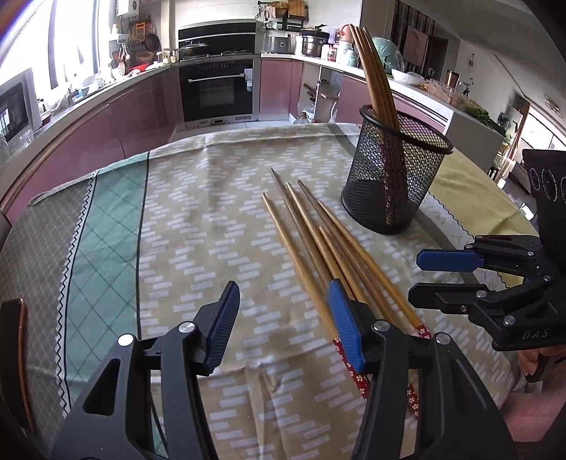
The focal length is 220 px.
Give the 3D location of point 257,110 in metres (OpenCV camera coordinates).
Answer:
(-0.290, -1.282, 2.100)

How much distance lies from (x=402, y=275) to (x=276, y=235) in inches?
4.37

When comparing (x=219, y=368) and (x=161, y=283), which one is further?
(x=161, y=283)

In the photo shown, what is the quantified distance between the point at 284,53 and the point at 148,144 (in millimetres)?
1712

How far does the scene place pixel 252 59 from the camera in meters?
1.648

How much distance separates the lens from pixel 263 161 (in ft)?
0.841

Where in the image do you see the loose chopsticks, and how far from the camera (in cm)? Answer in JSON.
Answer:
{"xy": [317, 240], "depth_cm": 17.4}

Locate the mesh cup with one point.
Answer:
(392, 177)

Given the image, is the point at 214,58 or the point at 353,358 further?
the point at 214,58

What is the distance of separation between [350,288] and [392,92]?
971 millimetres

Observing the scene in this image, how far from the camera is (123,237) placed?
0.162 metres

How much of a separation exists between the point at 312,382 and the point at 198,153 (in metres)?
0.263

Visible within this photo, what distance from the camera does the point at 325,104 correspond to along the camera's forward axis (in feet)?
4.895

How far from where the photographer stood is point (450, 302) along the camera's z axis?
94mm

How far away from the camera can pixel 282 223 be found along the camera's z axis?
0.189m

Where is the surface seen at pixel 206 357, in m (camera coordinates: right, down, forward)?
(-0.028, 0.046, 0.065)

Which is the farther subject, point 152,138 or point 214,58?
point 214,58

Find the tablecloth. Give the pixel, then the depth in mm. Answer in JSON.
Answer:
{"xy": [197, 227], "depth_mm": 178}

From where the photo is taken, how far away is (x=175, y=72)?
1.503m

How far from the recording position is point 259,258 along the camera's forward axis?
0.163 metres
